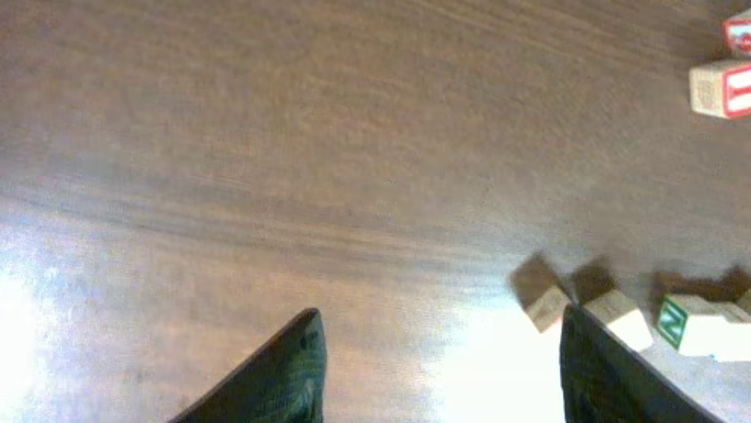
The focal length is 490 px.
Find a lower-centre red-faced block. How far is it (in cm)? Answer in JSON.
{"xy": [729, 96], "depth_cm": 30.2}
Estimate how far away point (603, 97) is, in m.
0.320
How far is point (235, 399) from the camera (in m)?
0.062
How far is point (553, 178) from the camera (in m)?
0.326
